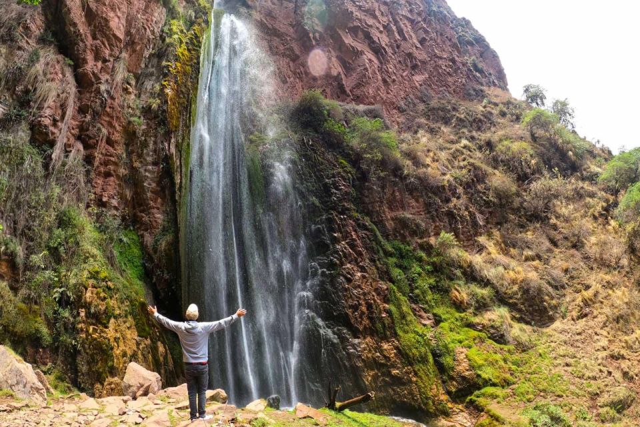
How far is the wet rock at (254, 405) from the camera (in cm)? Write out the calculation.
Endpoints: (244, 407), (267, 404)
Actual span ≈ 43.3 cm
Span in the image = √((267 - 244)² + (407 - 404)²) = 23 px
Focal length ≈ 400 px
Distance from the camera = focal length · actual span / span in the image = 400 · 43.3 / 23 = 753.0 cm
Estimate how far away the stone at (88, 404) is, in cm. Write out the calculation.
Endpoints: (79, 405), (99, 405)
Actual span ≈ 31.2 cm
Span in the image = 99 - 79 = 20 px
Distance from the camera = focal length · actual span / span in the image = 400 · 31.2 / 20 = 624.0 cm
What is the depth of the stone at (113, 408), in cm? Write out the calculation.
Endpoints: (104, 409), (126, 409)
Actual span ≈ 34.8 cm
Span in the image = 126 - 104 = 22 px
Distance from the camera = focal length · actual span / span in the image = 400 · 34.8 / 22 = 632.7 cm
